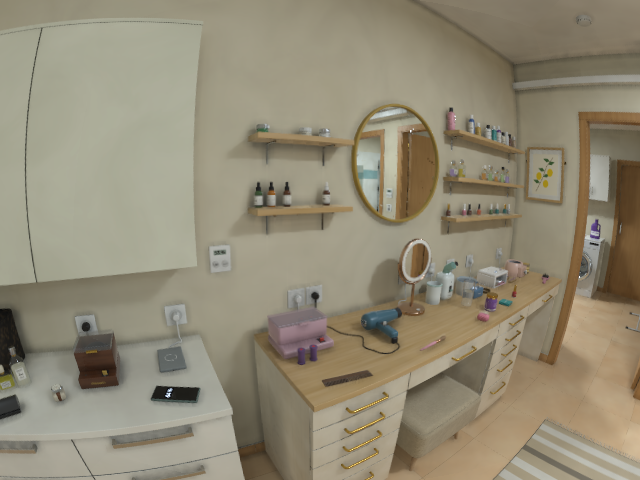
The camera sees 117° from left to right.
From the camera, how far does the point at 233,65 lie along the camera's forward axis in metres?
1.062

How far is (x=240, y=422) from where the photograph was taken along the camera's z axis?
4.406ft

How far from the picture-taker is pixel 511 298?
1658 millimetres

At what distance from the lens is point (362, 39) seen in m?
1.327

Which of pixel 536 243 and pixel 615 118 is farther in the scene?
pixel 536 243

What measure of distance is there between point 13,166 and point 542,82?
10.380 feet

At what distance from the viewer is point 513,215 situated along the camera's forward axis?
211.5 centimetres

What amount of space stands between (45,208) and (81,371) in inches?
20.44

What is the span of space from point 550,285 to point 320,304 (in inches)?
67.60

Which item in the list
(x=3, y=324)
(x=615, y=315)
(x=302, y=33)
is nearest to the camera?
(x=3, y=324)

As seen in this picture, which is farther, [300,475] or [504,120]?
[504,120]

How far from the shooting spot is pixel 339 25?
125.1cm

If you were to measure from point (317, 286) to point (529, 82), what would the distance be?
2.375 meters

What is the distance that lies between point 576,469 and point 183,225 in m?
2.248

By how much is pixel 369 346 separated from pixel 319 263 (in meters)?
0.435

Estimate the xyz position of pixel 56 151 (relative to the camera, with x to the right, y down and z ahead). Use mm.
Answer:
(-765, -257, 662)

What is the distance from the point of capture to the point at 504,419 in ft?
5.074

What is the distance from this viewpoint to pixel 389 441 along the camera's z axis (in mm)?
1113

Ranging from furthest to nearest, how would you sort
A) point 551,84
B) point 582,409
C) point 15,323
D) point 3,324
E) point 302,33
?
point 551,84
point 582,409
point 302,33
point 15,323
point 3,324

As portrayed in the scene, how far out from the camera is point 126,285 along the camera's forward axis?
1004mm

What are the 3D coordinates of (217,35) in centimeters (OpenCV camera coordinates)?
(-40.0, -79.7, 100.1)

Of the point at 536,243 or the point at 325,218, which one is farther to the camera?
the point at 536,243

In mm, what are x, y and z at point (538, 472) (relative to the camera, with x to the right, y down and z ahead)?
(1165, 1240, 1057)
